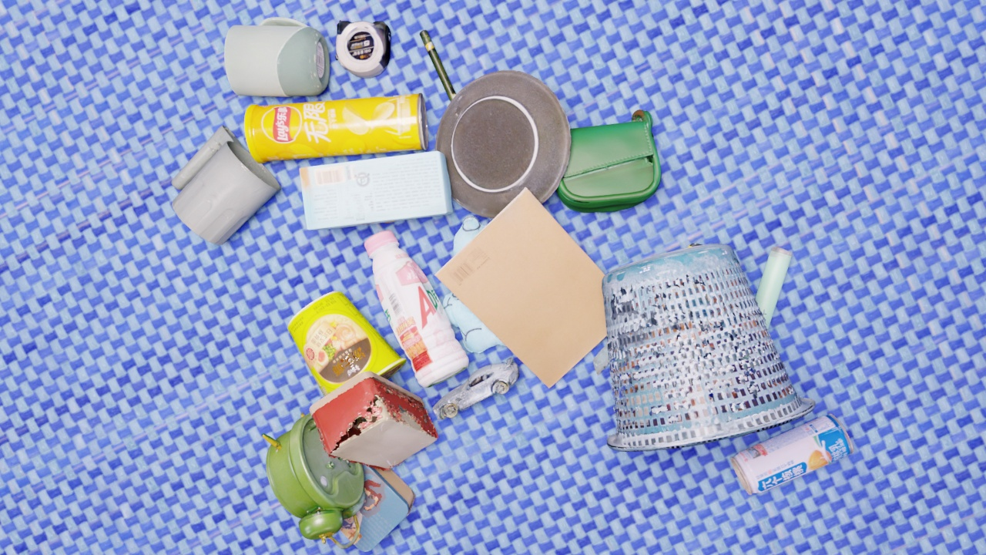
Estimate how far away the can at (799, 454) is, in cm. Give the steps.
Endpoints: (738, 479), (847, 430)
Real size ≈ 14.7 cm
Size in the image = √((847 − 738)² + (479 − 430)²) = 120 px
Focal length ≈ 710 px
Distance = focal length × real size ÷ size in the image = 710 × 14.7 ÷ 120 = 87.0 cm
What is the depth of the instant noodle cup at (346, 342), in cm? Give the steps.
Endpoints: (336, 291), (387, 377)
Real size ≈ 12.4 cm
Size in the image = √((387 − 336)² + (377 − 291)²) = 100 px
Distance = focal length × real size ÷ size in the image = 710 × 12.4 ÷ 100 = 88.0 cm
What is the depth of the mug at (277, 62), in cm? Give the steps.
Endpoints: (224, 57), (329, 57)
Real size ≈ 12.9 cm
Size in the image = 329 − 224 = 105 px
Distance = focal length × real size ÷ size in the image = 710 × 12.9 ÷ 105 = 87.2 cm
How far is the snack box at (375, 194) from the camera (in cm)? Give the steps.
Endpoints: (302, 200), (450, 182)
Real size ≈ 17.9 cm
Size in the image = √((450 − 302)² + (200 − 182)²) = 149 px
Distance = focal length × real size ÷ size in the image = 710 × 17.9 ÷ 149 = 85.3 cm
